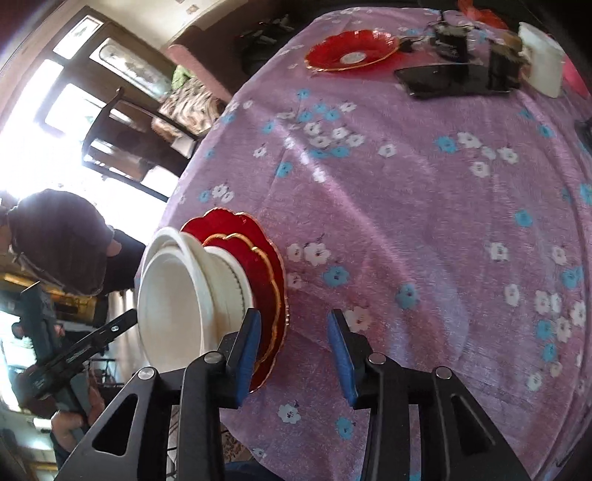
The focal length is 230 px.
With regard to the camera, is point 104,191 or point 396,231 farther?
point 104,191

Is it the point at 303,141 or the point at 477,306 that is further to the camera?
the point at 303,141

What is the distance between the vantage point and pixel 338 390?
17.7 cm

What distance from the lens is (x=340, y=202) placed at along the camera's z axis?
8.78 inches

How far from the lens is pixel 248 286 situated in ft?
0.617

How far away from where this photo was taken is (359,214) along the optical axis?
21.0 centimetres

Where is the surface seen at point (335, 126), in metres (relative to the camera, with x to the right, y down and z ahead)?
(0.054, -0.161, 0.249)

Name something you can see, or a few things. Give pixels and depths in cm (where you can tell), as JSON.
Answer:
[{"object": "red plates", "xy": [259, 259], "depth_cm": 21.8}, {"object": "black phone", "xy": [448, 80]}, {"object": "white cup", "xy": [542, 65]}, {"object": "standing person", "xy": [59, 241]}, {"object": "purple flowered tablecloth", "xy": [426, 204], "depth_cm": 18.2}]

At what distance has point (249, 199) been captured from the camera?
0.926ft

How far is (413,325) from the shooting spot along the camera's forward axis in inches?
6.47

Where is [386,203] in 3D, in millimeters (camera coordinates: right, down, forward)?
(90, -49, 200)

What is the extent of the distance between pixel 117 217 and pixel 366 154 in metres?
3.307

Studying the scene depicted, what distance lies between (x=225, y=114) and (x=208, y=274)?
35.6 centimetres

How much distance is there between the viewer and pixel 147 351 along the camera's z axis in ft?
0.642

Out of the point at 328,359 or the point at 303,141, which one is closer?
the point at 328,359

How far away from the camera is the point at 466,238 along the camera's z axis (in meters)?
0.157

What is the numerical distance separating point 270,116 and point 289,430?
41.2cm

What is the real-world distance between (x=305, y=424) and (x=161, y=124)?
274.2cm
